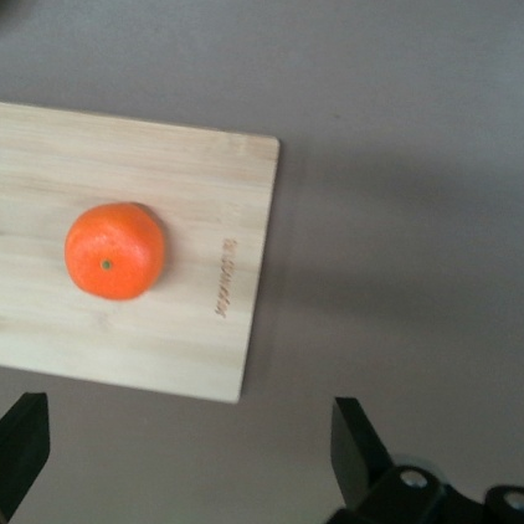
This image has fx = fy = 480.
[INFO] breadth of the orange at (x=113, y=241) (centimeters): 7.2
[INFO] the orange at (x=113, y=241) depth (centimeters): 34.2
